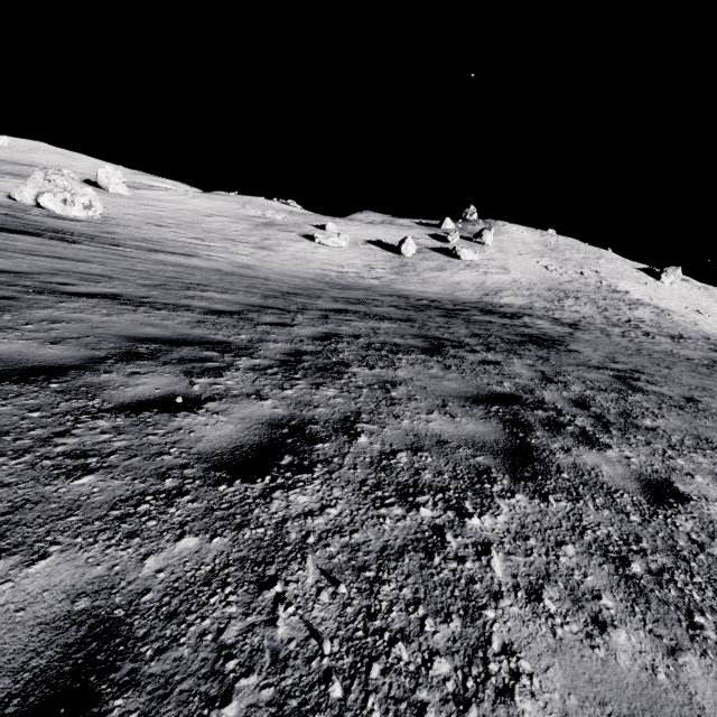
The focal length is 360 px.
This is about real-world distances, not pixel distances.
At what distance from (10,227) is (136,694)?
21.2 metres

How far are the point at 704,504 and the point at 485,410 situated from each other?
1.91 meters

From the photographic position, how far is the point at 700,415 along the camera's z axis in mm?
5973

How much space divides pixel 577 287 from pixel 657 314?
30.5 ft

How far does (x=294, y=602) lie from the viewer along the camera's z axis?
142 cm

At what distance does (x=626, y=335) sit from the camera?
68.4 feet

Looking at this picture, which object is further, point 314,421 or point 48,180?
point 48,180

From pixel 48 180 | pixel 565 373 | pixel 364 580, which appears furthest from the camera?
pixel 48 180

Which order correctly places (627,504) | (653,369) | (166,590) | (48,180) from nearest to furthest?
(166,590)
(627,504)
(653,369)
(48,180)

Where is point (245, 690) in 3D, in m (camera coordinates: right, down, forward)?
(-0.35, 1.03, 1.11)

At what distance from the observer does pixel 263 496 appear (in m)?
1.99

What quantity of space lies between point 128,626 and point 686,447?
5.52m

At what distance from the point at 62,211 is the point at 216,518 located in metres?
30.3

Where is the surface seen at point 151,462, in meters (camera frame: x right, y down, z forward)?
(-1.21, 0.61, 2.10)

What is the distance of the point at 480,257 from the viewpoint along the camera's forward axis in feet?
153

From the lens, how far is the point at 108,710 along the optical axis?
1002mm

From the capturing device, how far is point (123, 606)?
1.28 m

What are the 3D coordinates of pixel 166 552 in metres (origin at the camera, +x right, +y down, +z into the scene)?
(-0.82, 0.83, 1.52)

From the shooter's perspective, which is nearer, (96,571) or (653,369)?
(96,571)

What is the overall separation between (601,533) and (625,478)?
1153 millimetres

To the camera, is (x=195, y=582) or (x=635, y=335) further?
(x=635, y=335)

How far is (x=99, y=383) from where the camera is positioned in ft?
9.69

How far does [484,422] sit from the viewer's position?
12.3 ft
